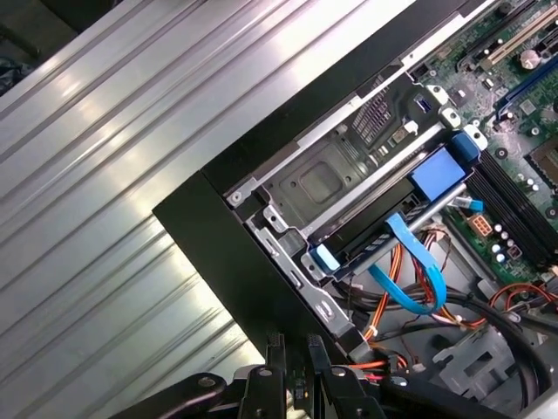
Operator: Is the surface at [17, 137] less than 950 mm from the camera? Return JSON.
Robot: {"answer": true}
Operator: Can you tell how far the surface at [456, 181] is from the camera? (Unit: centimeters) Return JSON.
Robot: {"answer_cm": 20.4}
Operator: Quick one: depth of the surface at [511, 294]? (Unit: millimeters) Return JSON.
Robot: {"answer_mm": 321}
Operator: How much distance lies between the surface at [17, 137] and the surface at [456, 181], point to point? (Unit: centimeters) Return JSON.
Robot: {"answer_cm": 44.1}
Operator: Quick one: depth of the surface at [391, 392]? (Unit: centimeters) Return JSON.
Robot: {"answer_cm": 10.3}
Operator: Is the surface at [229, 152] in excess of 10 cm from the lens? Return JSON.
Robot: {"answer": true}
